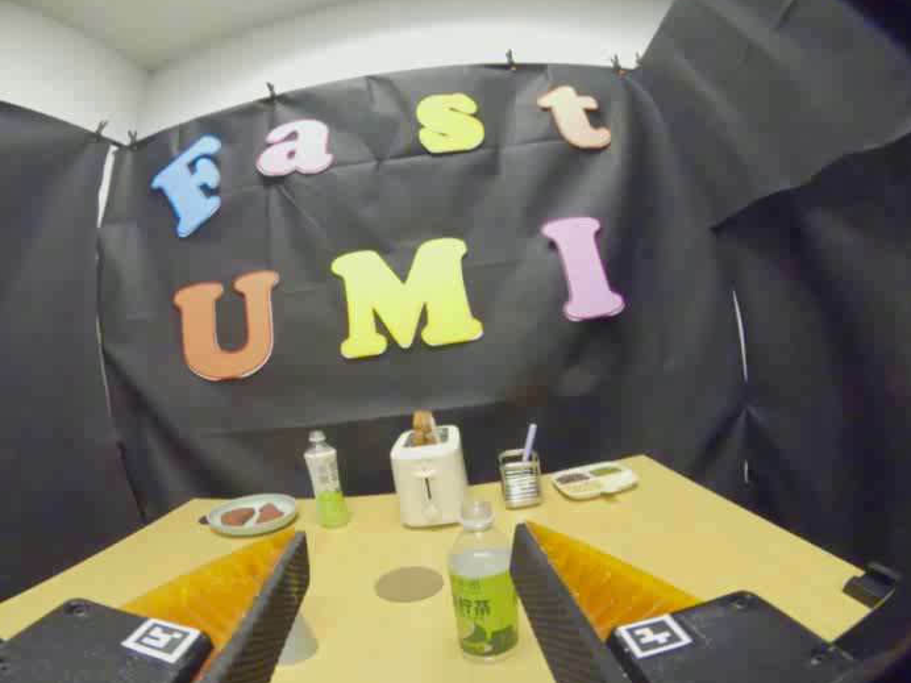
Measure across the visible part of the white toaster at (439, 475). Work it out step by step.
Physical size ≈ 12.4 cm
Edges: (393, 483), (465, 471)
Size in the image = √((465 - 393)² + (483 - 471)²) = 73 px
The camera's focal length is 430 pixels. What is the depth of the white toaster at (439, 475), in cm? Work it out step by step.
Depth = focal length × physical size / size in the image = 430 × 12.4 / 73 = 73.0 cm
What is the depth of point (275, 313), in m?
1.04
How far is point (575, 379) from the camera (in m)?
0.97
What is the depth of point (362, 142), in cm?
105.7
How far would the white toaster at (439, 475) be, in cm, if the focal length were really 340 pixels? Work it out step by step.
Depth = focal length × physical size / size in the image = 340 × 12.4 / 73 = 57.8 cm
